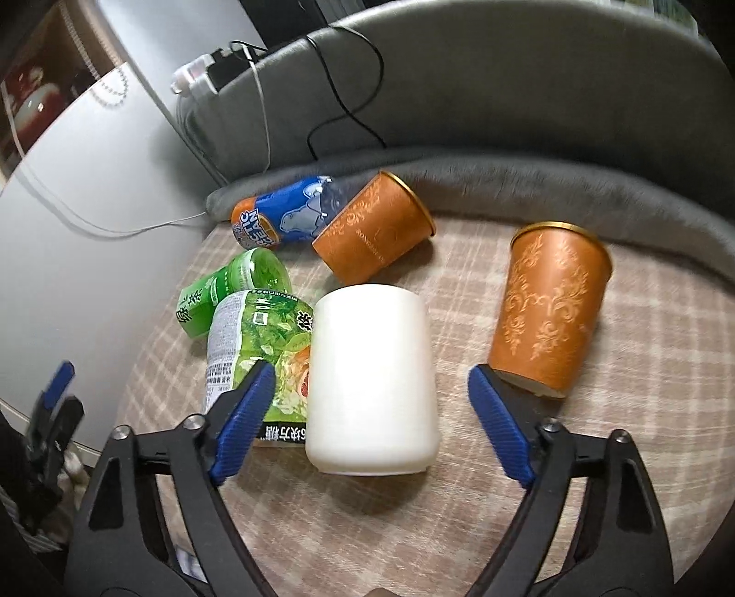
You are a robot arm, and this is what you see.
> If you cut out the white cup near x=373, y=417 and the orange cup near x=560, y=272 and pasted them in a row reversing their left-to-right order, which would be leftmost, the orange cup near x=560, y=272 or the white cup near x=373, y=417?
The orange cup.
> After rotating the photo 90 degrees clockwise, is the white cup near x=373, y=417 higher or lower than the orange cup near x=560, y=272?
Higher.
